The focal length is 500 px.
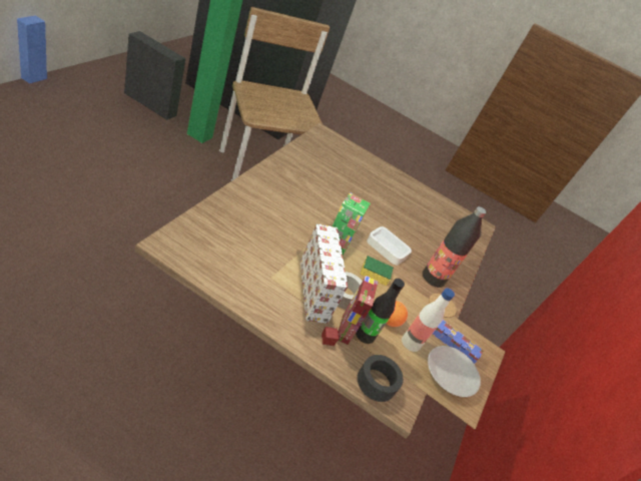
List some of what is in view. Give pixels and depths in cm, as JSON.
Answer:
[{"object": "box", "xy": [350, 219], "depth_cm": 147.3}, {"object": "block", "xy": [330, 336], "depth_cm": 133.3}, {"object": "bottle", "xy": [427, 322], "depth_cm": 135.5}]

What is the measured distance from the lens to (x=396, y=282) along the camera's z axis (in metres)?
1.271

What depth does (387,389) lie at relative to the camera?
125.4 cm

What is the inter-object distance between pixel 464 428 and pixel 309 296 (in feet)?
3.814

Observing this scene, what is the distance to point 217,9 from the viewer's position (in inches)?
97.92

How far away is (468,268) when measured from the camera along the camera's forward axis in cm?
181.3

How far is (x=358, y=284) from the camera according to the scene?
59.07 inches

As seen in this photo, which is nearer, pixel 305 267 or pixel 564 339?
pixel 305 267

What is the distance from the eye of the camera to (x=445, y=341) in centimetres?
149.4

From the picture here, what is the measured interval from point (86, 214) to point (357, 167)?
4.111 feet

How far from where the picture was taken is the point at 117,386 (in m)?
1.768

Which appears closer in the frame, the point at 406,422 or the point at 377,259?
the point at 406,422

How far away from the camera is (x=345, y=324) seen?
132.8 centimetres

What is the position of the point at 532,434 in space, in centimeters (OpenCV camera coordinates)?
(63.1, 57.7, 148.9)

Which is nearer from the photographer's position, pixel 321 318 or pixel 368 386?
pixel 368 386

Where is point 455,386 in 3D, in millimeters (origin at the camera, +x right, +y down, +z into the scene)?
(374, 405, 1390)

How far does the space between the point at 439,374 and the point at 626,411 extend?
452 mm

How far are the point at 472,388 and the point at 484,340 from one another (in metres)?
0.223
